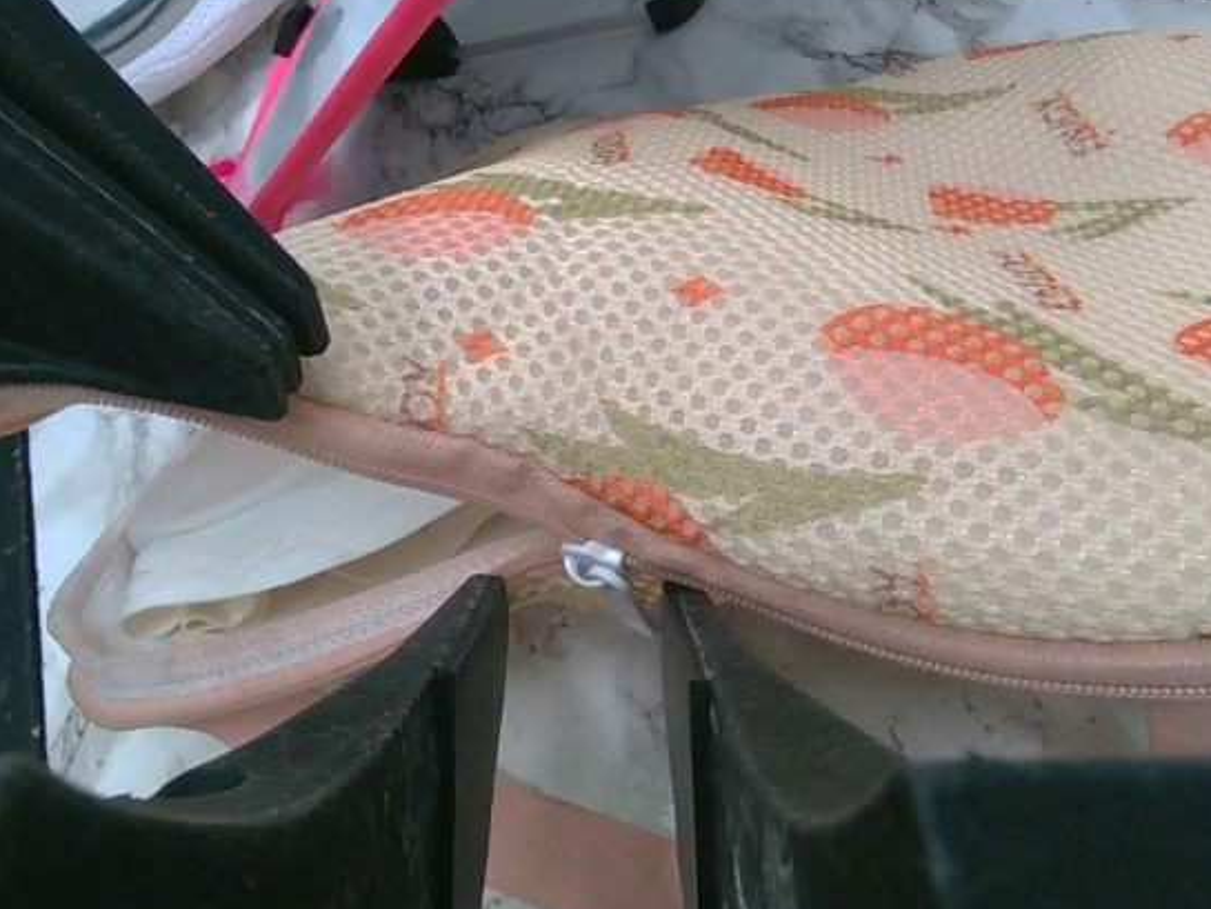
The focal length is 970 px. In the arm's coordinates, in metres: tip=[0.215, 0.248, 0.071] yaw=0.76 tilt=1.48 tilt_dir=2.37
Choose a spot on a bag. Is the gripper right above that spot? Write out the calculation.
Bag: pixel (1018, 354)
Going straight down, the gripper lands at: (578, 592)
Error right in the picture ≈ 0.068 m
Error up in the picture ≈ 0.011 m
Picture right, in the arm's axes = (cos(yaw), sin(yaw)) = (cos(0.76), sin(0.76)) = (0.725, 0.689)
Picture up, in the arm's axes = (-sin(yaw), cos(yaw)) = (-0.689, 0.725)
Move = error right * picture right + error up * picture up = 0.068 * (0.725, 0.689) + 0.011 * (-0.689, 0.725) = (0.042, 0.055) m
Target = tip + move = (0.215, 0.248) + (0.042, 0.055) = (0.257, 0.303) m
Length of the move = sqrt(0.042^2 + 0.055^2) = 0.069 m
Lined up (within 0.02 m)? 0.069 >= 0.02, so no
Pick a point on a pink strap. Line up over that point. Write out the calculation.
Pink strap: pixel (1201, 727)
Going straight down, the gripper lands at: (578, 592)
Error right in the picture ≈ 0.087 m
Error up in the picture ≈ -0.018 m
Picture right, in the arm's axes = (cos(yaw), sin(yaw)) = (cos(0.76), sin(0.76)) = (0.725, 0.689)
Picture up, in the arm's axes = (-sin(yaw), cos(yaw)) = (-0.689, 0.725)
Move = error right * picture right + error up * picture up = 0.087 * (0.725, 0.689) + (-0.018) * (-0.689, 0.725) = (0.075, 0.047) m
Target = tip + move = (0.215, 0.248) + (0.075, 0.047) = (0.290, 0.295) m
Length of the move = sqrt(0.075^2 + 0.047^2) = 0.089 m
Lined up before the move (within 0.02 m)? 0.089 >= 0.02, so no
